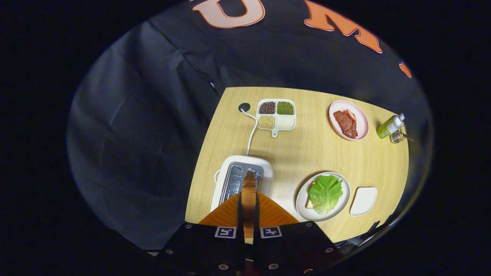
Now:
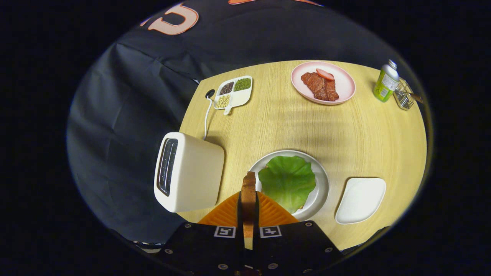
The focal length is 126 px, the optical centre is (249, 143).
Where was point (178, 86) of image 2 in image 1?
[192, 86]
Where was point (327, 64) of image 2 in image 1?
[352, 104]
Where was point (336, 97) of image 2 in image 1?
[356, 135]
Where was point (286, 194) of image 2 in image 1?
[327, 199]
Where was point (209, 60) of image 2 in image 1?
[235, 66]
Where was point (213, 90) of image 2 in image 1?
[247, 104]
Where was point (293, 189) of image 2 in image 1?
[331, 196]
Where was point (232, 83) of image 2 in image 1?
[273, 104]
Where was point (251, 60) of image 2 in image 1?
[280, 79]
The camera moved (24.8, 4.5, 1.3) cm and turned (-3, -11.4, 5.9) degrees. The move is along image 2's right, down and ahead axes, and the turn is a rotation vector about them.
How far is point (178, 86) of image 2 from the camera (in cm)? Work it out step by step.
In image 1: (192, 86)
Lens distortion: too large to triangulate
Depth by eye ≈ 72.9 cm
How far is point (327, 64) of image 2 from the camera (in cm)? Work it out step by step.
In image 1: (352, 104)
Lens distortion: too large to triangulate
Depth by eye ≈ 29.5 cm
